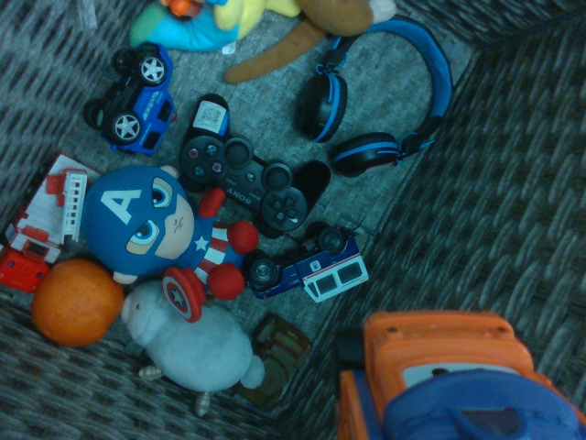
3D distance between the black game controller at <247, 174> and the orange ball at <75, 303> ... 18 centimetres
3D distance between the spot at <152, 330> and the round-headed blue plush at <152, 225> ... 9 centimetres
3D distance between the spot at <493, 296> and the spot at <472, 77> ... 26 centimetres
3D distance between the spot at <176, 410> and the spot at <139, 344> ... 6 centimetres
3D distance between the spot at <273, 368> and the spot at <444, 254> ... 19 centimetres
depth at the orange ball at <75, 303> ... 45 centimetres
